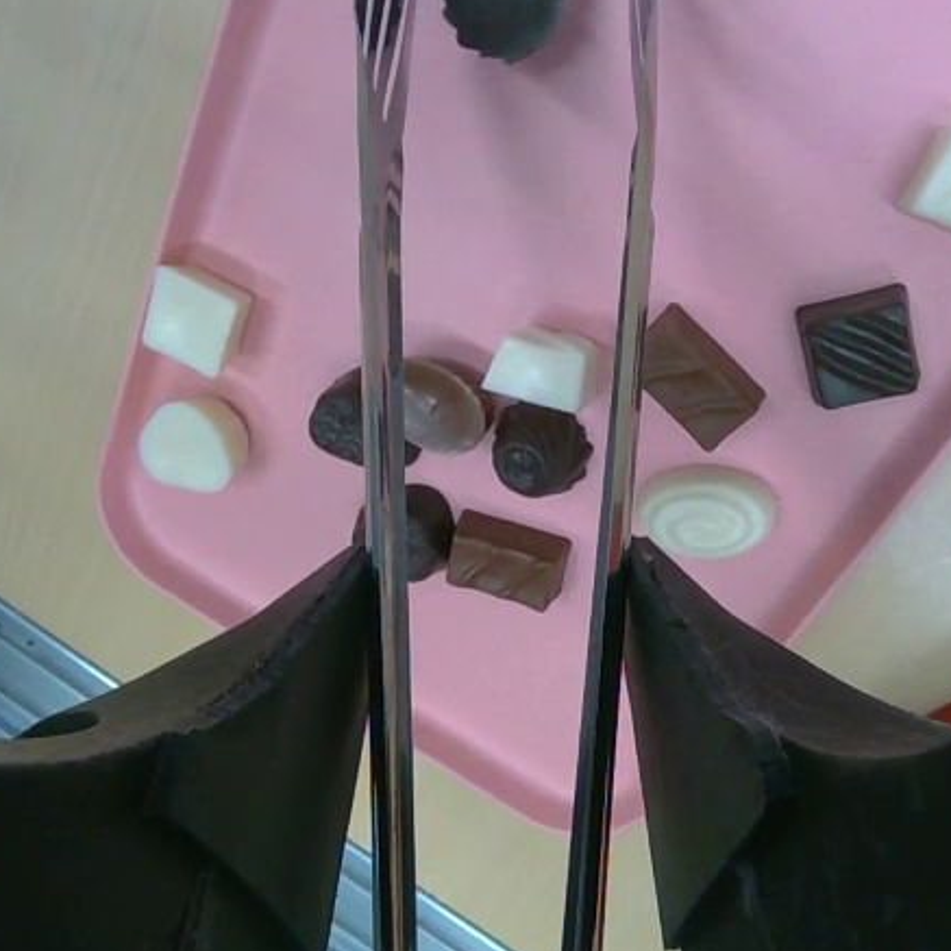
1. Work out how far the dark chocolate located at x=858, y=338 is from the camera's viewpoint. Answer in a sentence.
In camera coordinates, the dark chocolate located at x=858, y=338 has a depth of 204 mm.
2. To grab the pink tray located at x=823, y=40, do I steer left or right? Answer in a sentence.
The lateral correction needed for the pink tray is to the right.
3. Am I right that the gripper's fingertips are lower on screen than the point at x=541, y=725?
No.
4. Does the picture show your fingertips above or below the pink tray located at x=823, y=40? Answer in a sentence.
The fingertips appear below the pink tray located at x=823, y=40 in the picture.
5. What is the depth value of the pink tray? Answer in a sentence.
The distance from the camera to the pink tray is 195 mm.
